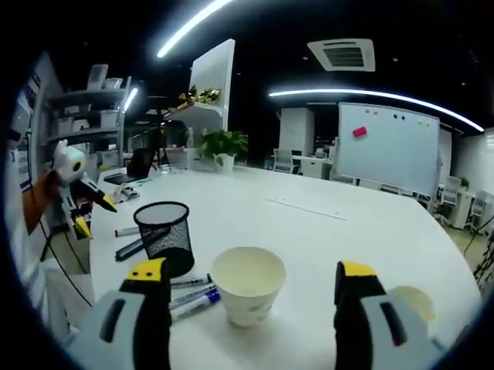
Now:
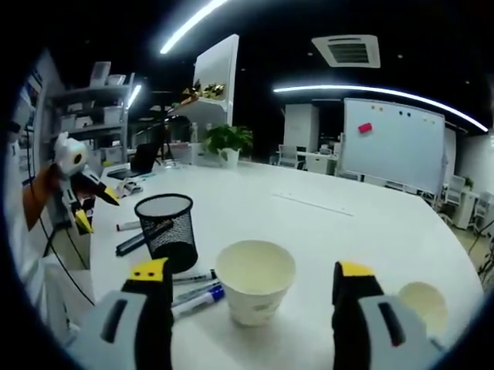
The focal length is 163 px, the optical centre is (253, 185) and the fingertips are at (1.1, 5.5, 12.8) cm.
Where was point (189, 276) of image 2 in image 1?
[186, 280]
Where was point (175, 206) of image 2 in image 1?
[172, 214]
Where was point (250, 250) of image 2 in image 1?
[244, 255]
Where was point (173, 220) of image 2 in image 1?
[170, 226]
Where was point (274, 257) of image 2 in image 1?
[266, 262]
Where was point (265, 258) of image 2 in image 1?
[258, 263]
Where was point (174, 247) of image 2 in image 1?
[171, 252]
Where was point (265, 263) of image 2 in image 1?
[258, 268]
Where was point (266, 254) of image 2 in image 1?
[259, 259]
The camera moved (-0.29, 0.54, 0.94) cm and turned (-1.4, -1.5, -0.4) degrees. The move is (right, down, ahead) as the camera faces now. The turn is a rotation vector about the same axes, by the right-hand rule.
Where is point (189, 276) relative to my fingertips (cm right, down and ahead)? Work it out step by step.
Match in image 1: (186, 280)
Lens distortion: too large to triangulate
Depth ≈ 18.4 cm
Right of the camera ≈ -8.7 cm
Down from the camera ≈ 12.5 cm
Offset = (right, down, depth) - fingertips = (-8.7, 12.5, 18.4) - (1.1, 5.5, 12.8) = (-9.8, 7.0, 5.6) cm
Would closing now pinch that exact spot? no
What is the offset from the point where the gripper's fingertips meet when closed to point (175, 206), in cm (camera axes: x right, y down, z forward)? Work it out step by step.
Match in image 1: (172, 214)
Lens distortion: small
Without the rotation = (172, 214) rotated by (1.4, 1.5, 0.4) degrees = (177, 209)
Disparity in y = 209 - 206 = 3 px, too small to triangulate
Depth ≈ 23.9 cm
Right of the camera ≈ -12.6 cm
Down from the camera ≈ 3.4 cm
Offset = (right, down, depth) - fingertips = (-12.6, 3.4, 23.9) - (1.1, 5.5, 12.8) = (-13.7, -2.1, 11.1) cm
Would closing now pinch that exact spot? no
